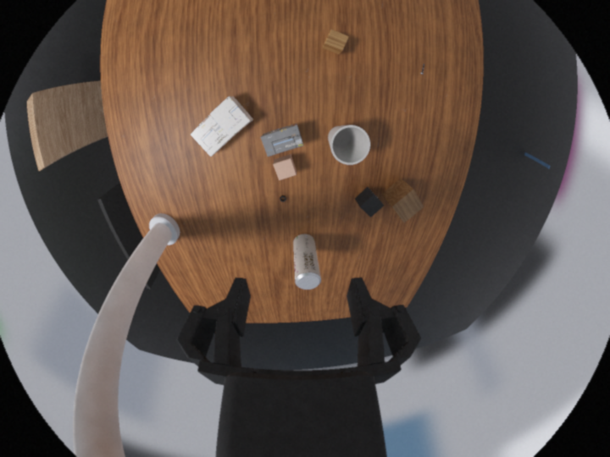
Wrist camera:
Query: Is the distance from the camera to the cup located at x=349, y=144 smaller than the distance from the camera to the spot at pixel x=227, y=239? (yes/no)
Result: yes
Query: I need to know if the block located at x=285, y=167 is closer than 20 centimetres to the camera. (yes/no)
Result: no
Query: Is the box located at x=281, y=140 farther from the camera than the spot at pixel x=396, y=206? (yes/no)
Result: no
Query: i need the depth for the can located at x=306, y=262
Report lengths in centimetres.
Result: roughly 40.5 centimetres
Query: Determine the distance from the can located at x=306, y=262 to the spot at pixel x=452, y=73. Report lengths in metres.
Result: roughly 0.551 metres
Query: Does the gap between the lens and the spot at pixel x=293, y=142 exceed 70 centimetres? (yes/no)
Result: no
